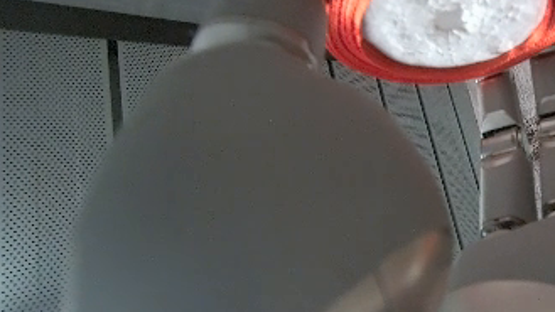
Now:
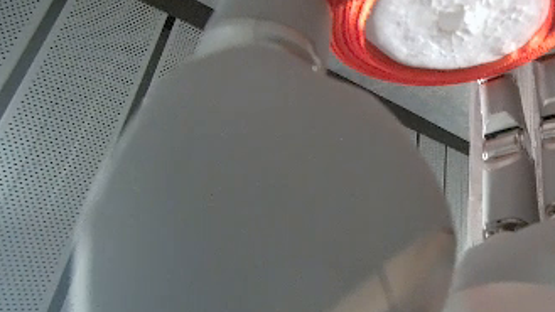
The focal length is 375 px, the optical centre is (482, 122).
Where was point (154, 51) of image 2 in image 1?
[110, 82]
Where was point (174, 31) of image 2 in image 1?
[122, 53]
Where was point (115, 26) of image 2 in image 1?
[58, 70]
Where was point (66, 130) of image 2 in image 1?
[62, 189]
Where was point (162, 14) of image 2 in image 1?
[100, 41]
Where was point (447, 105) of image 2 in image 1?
hidden
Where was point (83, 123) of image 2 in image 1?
[75, 177]
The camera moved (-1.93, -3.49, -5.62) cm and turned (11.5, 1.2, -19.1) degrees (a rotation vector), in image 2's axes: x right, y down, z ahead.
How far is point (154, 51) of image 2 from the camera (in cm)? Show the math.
Match in image 1: (110, 82)
Lens distortion: small
With the camera's turn undone = (110, 82) rotated by (-11.5, -1.2, 19.1) degrees = (128, 37)
Parallax in x = 128 - 154 = -26 px
Pixels from centre = 128 - 482 = -354 px
Depth = (focal length × move right - pixels from centre × move ahead) / parallax = (375 × (-1.93) - (-354) × (-5.62)) / (-26) = (-723.75 - 1989.48) / (-26) = -2713.23 / (-26) = 104.4 cm
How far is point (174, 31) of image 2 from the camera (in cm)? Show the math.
Match in image 1: (122, 53)
Lens distortion: small, but non-square pixels can throw off triangulation
Depth ≈ 107.3 cm
